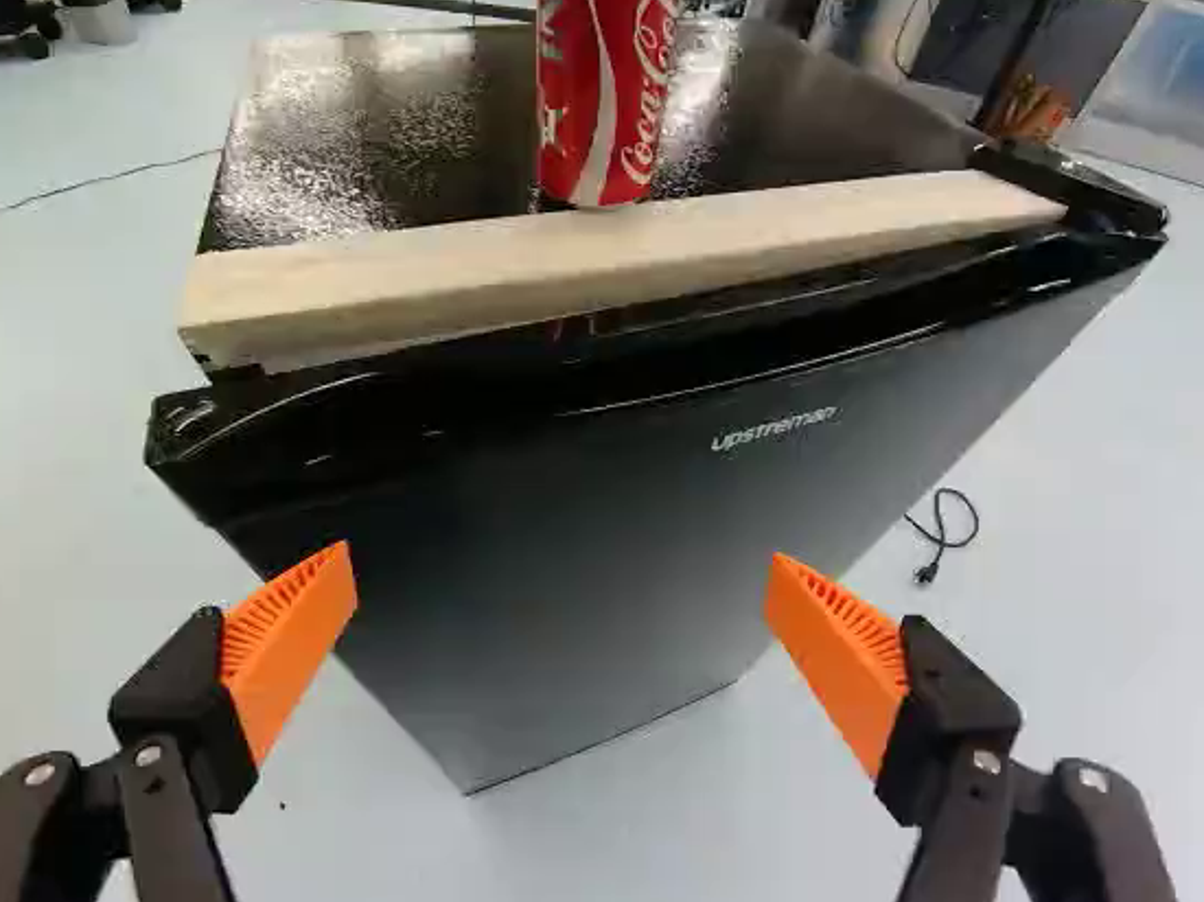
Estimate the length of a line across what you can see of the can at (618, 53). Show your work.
True size ~ 5.4 cm
Edges: (537, 53), (670, 53)
Size in the image = 670 - 537 = 133 px
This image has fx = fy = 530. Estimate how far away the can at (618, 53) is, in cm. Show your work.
Distance = focal length * true size / size in the image = 530 * 5.4 / 133 = 21.5 cm
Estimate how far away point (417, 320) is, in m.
0.216
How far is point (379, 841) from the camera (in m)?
0.672
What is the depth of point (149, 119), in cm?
220.3
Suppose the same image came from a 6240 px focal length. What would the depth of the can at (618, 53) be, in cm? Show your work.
Distance = focal length * true size / size in the image = 6240 * 5.4 / 133 = 253.4 cm
